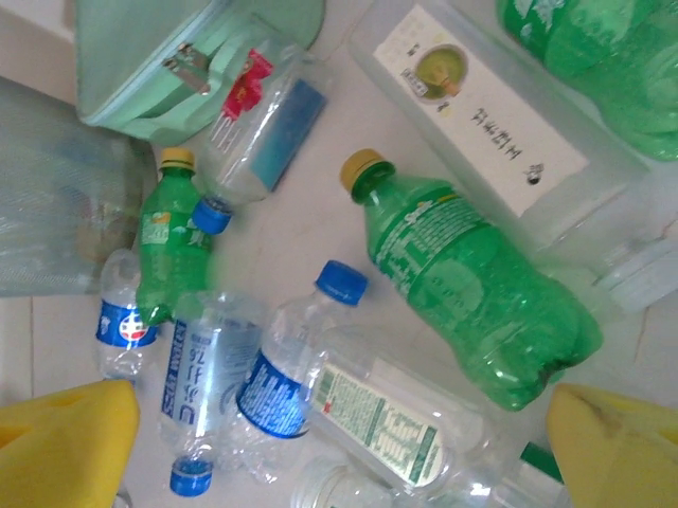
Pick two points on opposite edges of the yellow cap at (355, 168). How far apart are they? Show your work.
Real span ≈ 2.7 cm
Edge pixels: (342, 182), (375, 150)
Apparent span = √((375 − 342)² + (182 − 150)²) = 46 px
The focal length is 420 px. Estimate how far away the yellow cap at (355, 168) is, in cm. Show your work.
Depth = focal length × real span ÷ apparent span = 420 × 2.7 ÷ 46 = 24.7 cm
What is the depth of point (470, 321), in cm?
18.4
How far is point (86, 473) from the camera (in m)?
0.08
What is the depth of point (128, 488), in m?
0.45
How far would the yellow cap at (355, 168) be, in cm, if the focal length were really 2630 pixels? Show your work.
Depth = focal length × real span ÷ apparent span = 2630 × 2.7 ÷ 46 = 154.4 cm
